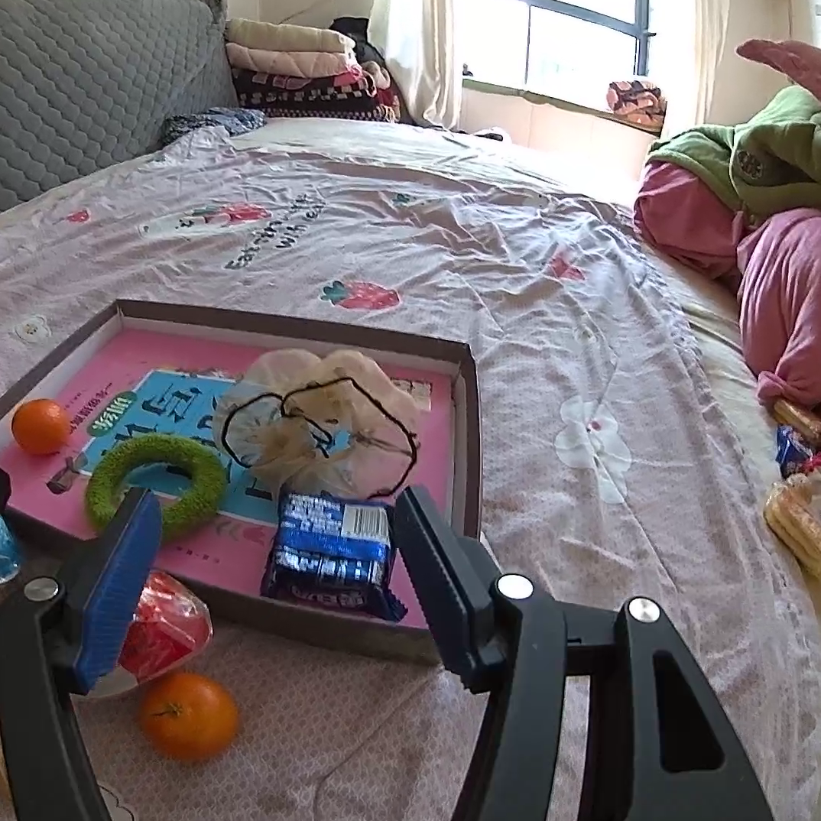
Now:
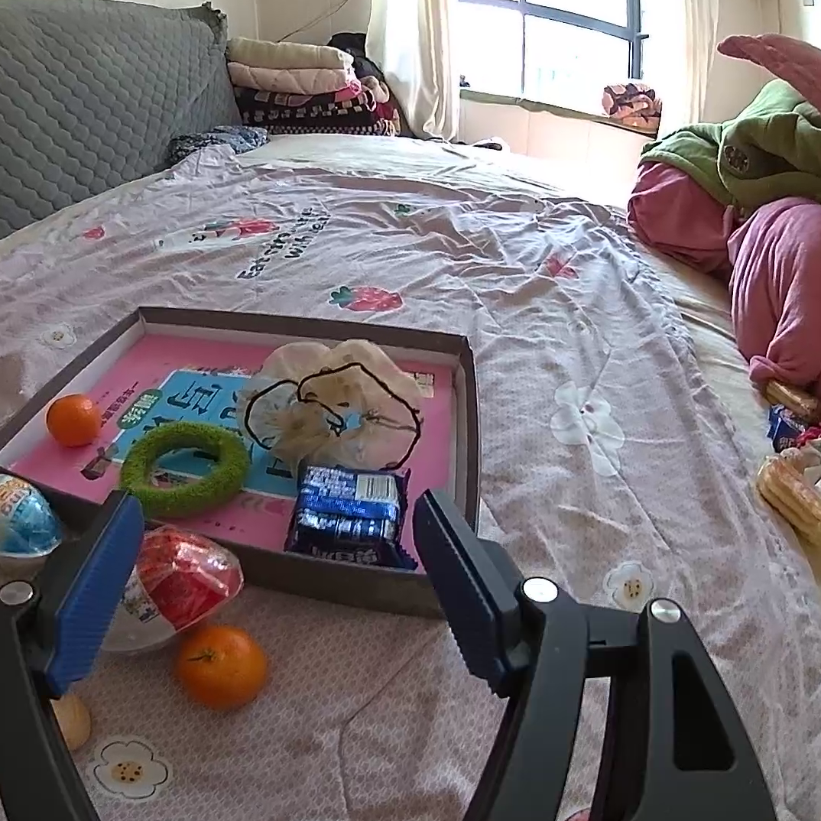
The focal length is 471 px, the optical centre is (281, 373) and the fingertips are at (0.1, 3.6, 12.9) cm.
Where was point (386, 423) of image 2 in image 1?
[379, 445]
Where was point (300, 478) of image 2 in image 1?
[280, 505]
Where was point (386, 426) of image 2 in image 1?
[379, 448]
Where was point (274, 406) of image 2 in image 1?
[256, 420]
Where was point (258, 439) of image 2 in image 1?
[237, 456]
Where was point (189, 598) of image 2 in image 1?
[153, 650]
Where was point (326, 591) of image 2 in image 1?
[306, 635]
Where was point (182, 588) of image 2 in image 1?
[144, 638]
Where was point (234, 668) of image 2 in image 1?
[201, 724]
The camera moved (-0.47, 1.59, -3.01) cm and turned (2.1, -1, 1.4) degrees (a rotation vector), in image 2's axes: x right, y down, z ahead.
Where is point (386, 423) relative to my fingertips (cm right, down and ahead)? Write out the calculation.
Same point in image 1: (379, 445)
Lens distortion: small
With the camera's turn undone = (379, 445) rotated by (-2.1, 1, -1.4) degrees = (390, 461)
Parallax in y = 461 - 423 = 38 px
Pixels from centre = 461 - 373 = 88 px
Depth = (focal length * move down - pixels from centre * move ahead) / parallax = (471 * 1.59 - 88 * (-3.01)) / 38 = (748.89 - (-264.88)) / 38 = 1013.77 / 38 = 26.7 cm
Right of the camera = (x - centre x) * depth / focal length = (386 - 281) * 26.7 / 471 = 6.0 cm
Down from the camera = (y - centre y) * depth / focal length = (423 - 373) * 26.7 / 471 = 2.8 cm
Offset = (right, down, depth) - fingertips = (6.0, 2.8, 26.7) - (0.1, 3.6, 12.9) = (5.9, -0.8, 13.8) cm
Would closing now pinch that exact spot? no
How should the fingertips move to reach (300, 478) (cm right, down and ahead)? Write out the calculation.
Same point in image 1: (280, 505)
Lens distortion: small
With the camera's turn undone = (280, 505) rotated by (-2.1, 1, -1.4) degrees = (292, 524)
Parallax in y = 524 - 478 = 46 px
Pixels from centre = 524 - 373 = 151 px
Depth = (focal length * move down - pixels from centre * move ahead) / parallax = (471 * 1.59 - 151 * (-3.01)) / 46 = (748.89 - (-454.51)) / 46 = 1203.4 / 46 = 26.2 cm
Right of the camera = (x - centre x) * depth / focal length = (300 - 281) * 26.2 / 471 = 1.1 cm
Down from the camera = (y - centre y) * depth / focal length = (478 - 373) * 26.2 / 471 = 5.8 cm
Offset = (right, down, depth) - fingertips = (1.1, 5.8, 26.2) - (0.1, 3.6, 12.9) = (1.0, 2.2, 13.3) cm
Would closing now pinch that exact spot? no
